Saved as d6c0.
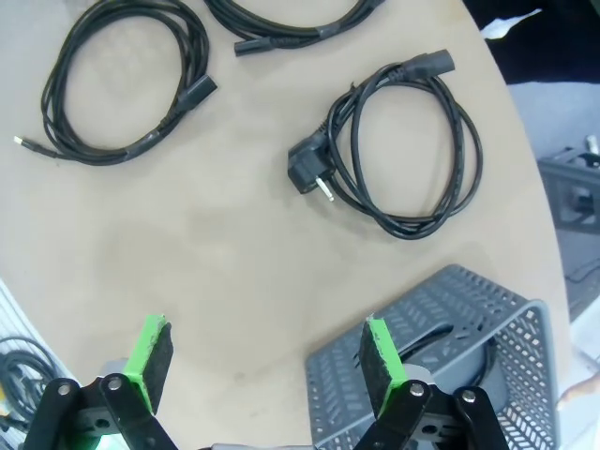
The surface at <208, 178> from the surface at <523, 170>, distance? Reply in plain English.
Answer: My estimate is 329 mm.
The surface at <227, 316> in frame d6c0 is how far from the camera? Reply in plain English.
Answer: It's about 322 mm away.
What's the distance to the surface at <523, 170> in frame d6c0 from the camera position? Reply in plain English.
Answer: The surface at <523, 170> in frame d6c0 sits about 317 mm away.
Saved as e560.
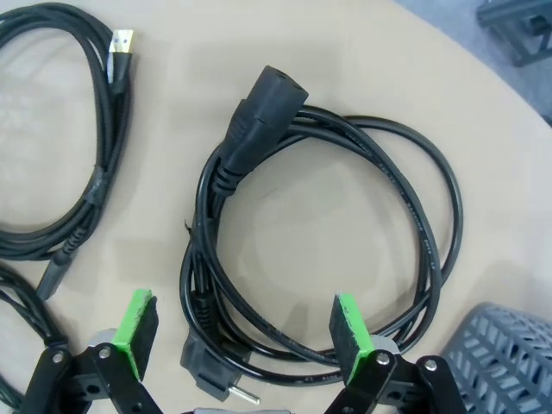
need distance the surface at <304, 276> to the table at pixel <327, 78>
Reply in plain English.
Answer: Close to 109 mm.
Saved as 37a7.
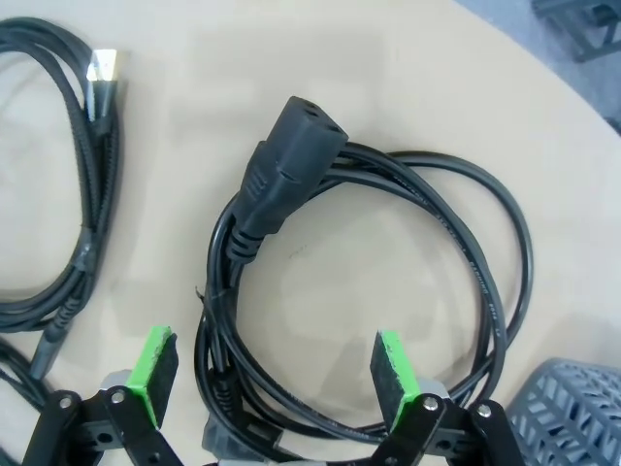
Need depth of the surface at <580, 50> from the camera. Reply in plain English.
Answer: I'd estimate 880 mm.
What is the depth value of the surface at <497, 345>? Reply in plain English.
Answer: It's about 150 mm away.
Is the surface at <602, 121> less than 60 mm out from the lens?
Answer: no
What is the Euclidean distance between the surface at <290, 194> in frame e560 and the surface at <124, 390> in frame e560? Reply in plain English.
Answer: ~121 mm
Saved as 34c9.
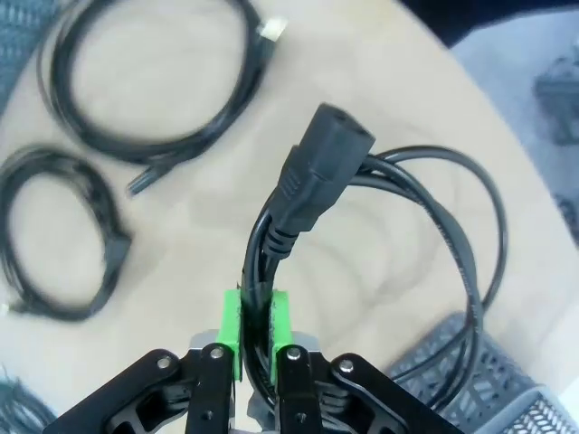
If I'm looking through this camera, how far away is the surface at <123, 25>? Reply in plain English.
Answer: Roughly 194 mm from the viewpoint.
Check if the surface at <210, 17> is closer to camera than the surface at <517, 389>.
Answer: no
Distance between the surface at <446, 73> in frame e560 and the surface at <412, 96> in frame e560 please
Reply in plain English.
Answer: Looks like 29 mm.
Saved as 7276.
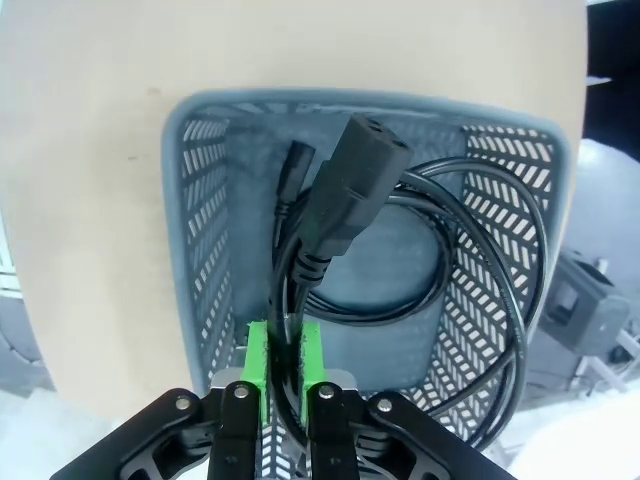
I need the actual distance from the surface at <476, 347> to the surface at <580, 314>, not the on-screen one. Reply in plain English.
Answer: ~1118 mm
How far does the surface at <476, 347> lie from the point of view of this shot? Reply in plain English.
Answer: Roughly 278 mm from the viewpoint.
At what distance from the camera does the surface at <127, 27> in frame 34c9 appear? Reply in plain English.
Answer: The camera is 195 mm from the surface at <127, 27> in frame 34c9.
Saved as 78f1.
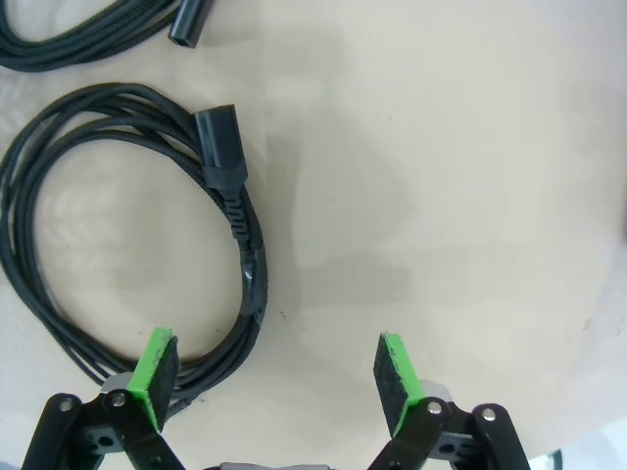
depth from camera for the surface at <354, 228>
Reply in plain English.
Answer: About 171 mm from the camera.
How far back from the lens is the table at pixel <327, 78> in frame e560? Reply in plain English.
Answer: Its depth is about 150 mm.
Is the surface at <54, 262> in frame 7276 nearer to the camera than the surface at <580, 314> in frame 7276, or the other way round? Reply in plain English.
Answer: The nearer one is the surface at <54, 262> in frame 7276.
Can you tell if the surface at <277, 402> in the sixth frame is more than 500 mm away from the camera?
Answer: no
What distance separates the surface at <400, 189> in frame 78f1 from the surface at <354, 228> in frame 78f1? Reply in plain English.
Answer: Roughly 29 mm.
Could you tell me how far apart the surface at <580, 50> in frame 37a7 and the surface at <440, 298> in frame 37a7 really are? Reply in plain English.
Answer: That's roughly 1389 mm.
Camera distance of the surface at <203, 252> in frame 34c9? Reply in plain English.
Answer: Its depth is about 252 mm.
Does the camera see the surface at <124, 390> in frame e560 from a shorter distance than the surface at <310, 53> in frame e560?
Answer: yes
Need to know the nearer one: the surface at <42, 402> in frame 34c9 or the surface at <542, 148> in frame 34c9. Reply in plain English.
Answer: Looks like the surface at <42, 402> in frame 34c9.
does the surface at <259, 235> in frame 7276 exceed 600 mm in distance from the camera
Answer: no
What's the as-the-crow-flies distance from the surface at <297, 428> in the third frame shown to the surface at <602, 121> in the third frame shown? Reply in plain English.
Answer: ~238 mm
